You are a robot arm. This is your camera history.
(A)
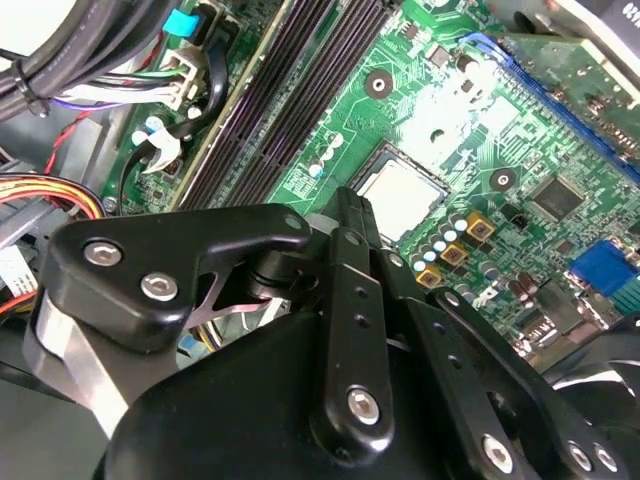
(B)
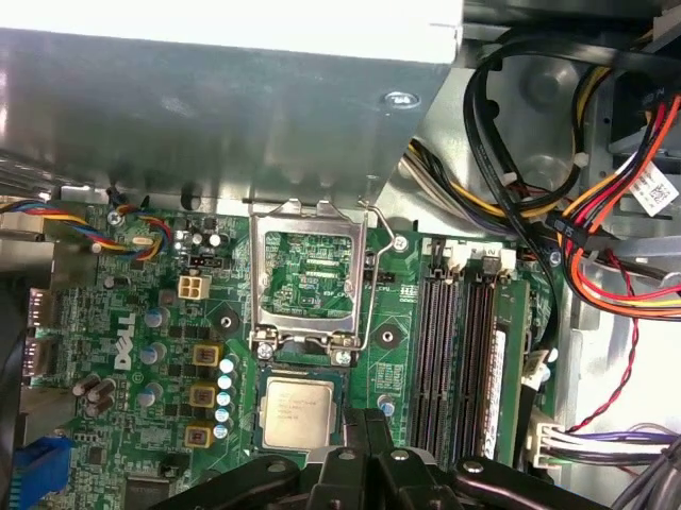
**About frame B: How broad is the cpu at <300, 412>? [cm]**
Approx. 3.4 centimeters

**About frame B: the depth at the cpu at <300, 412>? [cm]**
Approx. 19.0 centimeters

